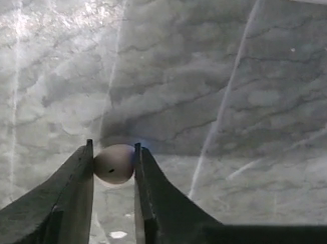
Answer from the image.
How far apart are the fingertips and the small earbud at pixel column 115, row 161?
0.003 meters

